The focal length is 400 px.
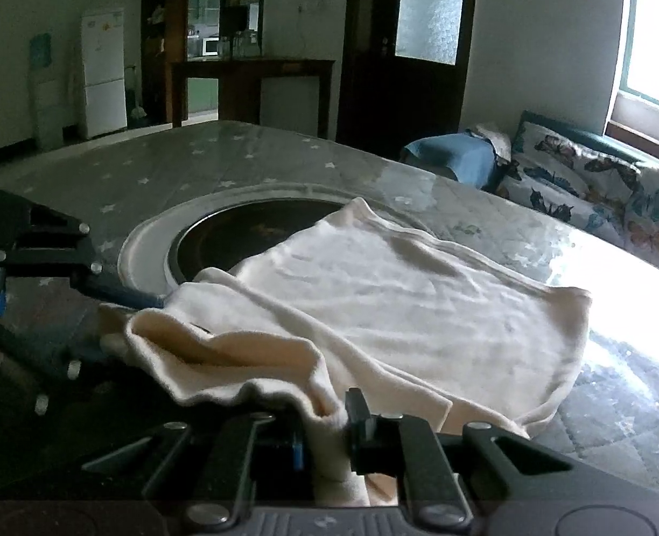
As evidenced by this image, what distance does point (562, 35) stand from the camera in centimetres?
147.8

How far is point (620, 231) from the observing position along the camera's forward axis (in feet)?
4.384

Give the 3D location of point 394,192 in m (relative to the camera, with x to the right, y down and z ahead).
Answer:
(0.091, -0.107, 0.554)

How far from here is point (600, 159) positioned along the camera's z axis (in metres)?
1.409

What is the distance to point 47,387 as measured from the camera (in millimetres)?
210

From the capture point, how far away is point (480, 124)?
1.780 meters

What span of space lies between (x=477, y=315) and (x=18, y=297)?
40.7cm

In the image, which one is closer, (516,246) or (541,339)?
(541,339)

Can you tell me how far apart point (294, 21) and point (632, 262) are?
9.054 feet

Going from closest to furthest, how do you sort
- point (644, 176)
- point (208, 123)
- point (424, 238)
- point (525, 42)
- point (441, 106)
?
point (424, 238), point (208, 123), point (644, 176), point (525, 42), point (441, 106)

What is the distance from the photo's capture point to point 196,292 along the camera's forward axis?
26.8 cm

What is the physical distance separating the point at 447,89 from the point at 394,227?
214.4 cm

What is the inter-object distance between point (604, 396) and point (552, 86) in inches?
76.44

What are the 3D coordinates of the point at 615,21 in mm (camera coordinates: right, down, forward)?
(1332, -1202, 1250)

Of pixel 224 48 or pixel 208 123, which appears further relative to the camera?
pixel 224 48

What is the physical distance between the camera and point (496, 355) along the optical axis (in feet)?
0.874

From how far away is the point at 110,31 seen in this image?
10.066 feet

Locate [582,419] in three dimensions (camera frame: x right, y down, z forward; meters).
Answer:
(0.176, 0.101, 0.222)

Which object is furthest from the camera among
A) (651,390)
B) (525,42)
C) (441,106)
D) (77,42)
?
(77,42)

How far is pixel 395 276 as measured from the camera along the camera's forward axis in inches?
13.81

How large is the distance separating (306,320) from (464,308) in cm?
14.4

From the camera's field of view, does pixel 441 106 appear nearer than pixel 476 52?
No

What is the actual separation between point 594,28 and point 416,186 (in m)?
1.723
